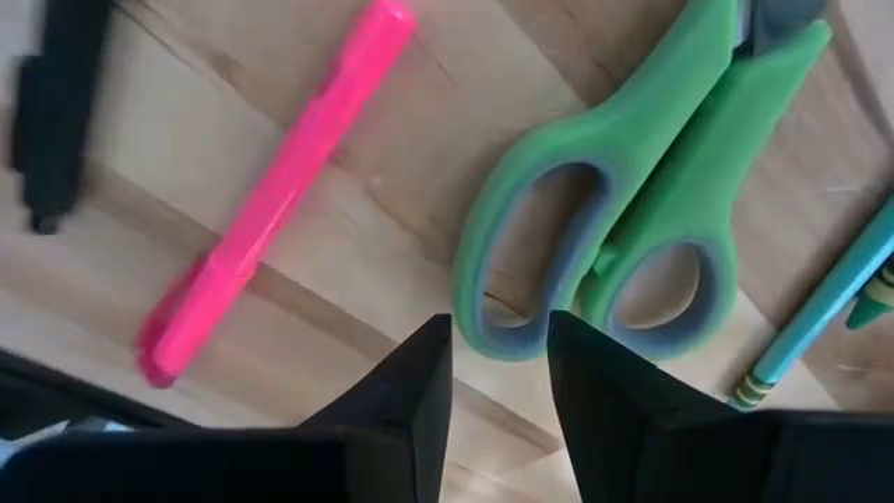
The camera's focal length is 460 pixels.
Tell me how to nudge the arm so it's aiming right at the green-handled scissors. (Unit: inches) Leave out the unit. Use signs: + is right and down.
1.3, -1.8
